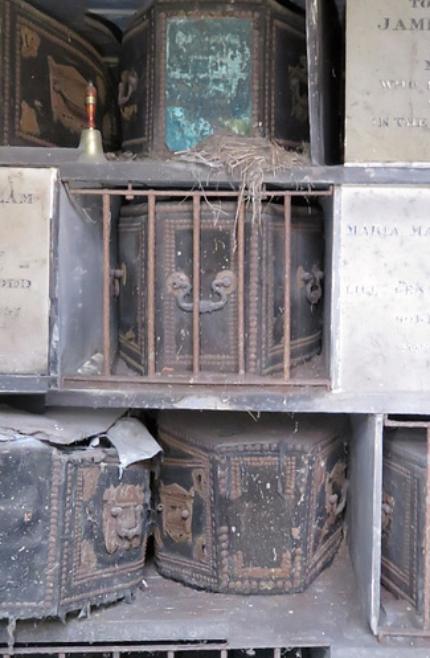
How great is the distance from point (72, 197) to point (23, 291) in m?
0.34

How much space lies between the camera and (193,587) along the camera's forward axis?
238 centimetres

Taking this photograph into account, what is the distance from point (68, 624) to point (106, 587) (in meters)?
0.15

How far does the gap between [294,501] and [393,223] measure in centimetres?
91

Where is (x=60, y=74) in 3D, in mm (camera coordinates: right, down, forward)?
(-556, -913, 2518)

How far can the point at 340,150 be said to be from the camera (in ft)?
8.57

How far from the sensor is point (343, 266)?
2076 millimetres

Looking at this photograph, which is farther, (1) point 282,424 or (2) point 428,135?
(1) point 282,424

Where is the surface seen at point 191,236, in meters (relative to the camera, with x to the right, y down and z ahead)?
(-0.08, -0.29, 2.23)

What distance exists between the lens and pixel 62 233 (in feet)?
6.86

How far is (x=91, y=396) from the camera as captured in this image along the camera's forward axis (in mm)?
2091

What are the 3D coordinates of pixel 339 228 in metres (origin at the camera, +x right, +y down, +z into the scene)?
(0.36, -0.29, 2.07)

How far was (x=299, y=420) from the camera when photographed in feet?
8.09

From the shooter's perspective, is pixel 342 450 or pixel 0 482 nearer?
pixel 0 482

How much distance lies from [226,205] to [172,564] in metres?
1.21

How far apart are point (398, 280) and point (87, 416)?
1057mm

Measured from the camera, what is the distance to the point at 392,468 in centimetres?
226

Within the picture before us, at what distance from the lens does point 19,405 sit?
2.47 m

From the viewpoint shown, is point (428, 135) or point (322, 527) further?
point (322, 527)

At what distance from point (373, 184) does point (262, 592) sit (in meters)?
1.33

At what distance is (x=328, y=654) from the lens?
6.92ft
